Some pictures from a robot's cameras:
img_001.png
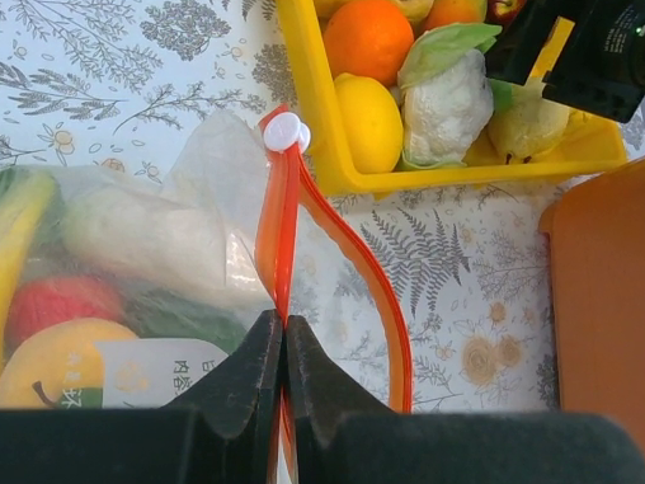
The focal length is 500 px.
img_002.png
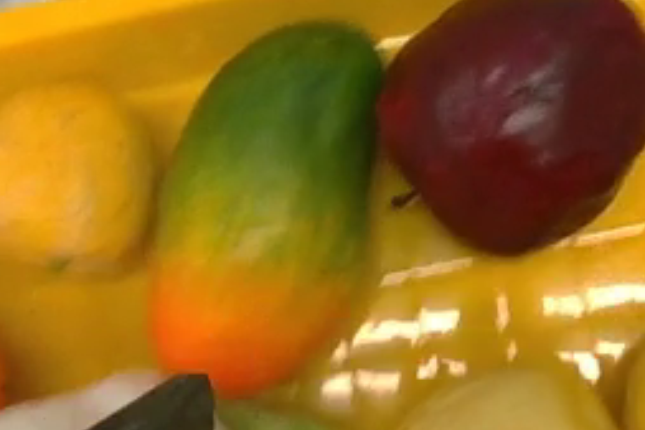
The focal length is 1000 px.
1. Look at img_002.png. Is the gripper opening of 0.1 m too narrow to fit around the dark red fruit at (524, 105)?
No
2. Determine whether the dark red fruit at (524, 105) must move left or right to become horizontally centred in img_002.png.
Left
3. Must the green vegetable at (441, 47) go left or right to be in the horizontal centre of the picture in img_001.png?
Left
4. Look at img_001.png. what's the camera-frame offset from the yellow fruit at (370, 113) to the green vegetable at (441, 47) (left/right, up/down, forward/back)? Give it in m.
Right 0.053 m, up 0.049 m and back 0.008 m
